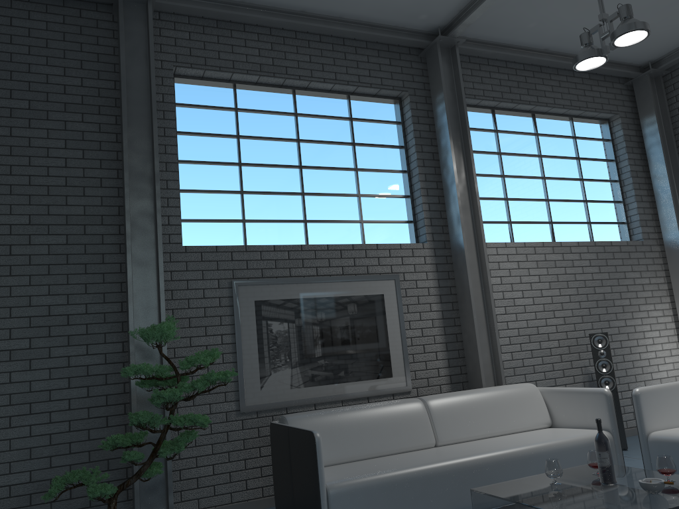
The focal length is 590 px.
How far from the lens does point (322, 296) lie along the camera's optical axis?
4.86 meters

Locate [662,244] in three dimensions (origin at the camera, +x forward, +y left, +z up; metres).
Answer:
(6.62, -3.63, 0.12)

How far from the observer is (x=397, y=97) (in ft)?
18.9

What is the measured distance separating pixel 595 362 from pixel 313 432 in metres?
3.27

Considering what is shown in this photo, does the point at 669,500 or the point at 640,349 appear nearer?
the point at 669,500

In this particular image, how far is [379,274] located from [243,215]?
1.28 metres

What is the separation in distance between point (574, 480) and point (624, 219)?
176 inches

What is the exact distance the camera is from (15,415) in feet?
12.7

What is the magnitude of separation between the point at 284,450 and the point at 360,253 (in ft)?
6.42

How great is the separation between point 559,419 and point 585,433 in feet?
1.58

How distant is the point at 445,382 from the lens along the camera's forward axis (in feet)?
17.0

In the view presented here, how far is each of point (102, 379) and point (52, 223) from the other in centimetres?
117

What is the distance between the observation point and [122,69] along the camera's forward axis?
429 cm

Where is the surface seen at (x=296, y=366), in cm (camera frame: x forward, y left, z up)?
(466, 34, -89)

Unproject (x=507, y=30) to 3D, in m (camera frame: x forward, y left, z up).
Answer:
(5.69, -1.63, 2.17)

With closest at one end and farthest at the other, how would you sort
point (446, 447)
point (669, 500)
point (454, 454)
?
point (669, 500), point (454, 454), point (446, 447)

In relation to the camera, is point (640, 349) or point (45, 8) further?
point (640, 349)

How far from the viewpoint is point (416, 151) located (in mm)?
5545

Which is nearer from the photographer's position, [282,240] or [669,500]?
[669,500]

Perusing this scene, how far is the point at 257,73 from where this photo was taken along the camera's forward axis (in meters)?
5.05

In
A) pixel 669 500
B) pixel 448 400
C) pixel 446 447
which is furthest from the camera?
pixel 448 400

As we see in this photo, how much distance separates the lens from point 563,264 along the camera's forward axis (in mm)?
5988

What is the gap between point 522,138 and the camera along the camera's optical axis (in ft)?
20.9
